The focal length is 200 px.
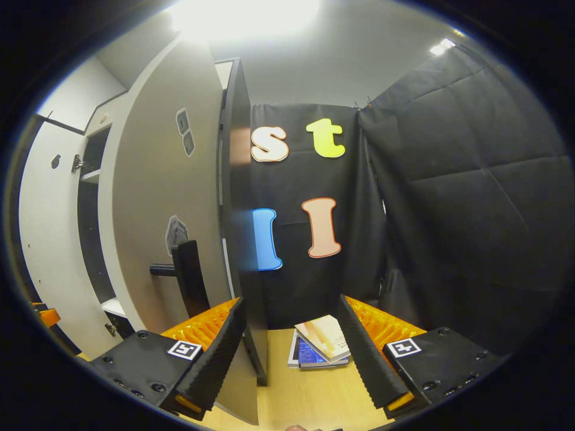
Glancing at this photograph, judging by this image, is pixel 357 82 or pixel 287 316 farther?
pixel 357 82

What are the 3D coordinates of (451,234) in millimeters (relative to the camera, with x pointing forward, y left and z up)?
(434, -515, -63)

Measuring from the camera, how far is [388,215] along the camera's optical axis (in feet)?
2.565

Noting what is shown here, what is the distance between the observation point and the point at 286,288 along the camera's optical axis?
2.483ft

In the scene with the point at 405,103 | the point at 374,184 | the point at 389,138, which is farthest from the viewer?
the point at 374,184

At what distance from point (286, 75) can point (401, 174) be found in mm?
1059

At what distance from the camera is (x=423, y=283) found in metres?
0.556

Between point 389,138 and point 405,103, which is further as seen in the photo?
point 389,138

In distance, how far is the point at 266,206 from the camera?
0.786 m

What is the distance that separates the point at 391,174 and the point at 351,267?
0.511 m

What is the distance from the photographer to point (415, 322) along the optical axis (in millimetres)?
557

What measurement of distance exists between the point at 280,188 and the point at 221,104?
0.522m

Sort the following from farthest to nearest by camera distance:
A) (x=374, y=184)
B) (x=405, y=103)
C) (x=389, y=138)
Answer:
(x=374, y=184) > (x=389, y=138) > (x=405, y=103)

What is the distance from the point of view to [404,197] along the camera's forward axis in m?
0.661

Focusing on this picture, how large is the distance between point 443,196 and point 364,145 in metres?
0.563

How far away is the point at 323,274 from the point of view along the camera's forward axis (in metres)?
0.799

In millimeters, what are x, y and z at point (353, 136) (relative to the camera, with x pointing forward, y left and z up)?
(918, -354, 489)

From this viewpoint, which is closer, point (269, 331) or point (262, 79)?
point (269, 331)

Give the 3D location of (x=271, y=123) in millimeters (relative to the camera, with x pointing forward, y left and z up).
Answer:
(875, 83, 539)

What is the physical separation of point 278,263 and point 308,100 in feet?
3.461

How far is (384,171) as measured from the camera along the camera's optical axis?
2.508 ft

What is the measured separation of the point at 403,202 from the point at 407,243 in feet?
0.638

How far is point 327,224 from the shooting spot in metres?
0.825
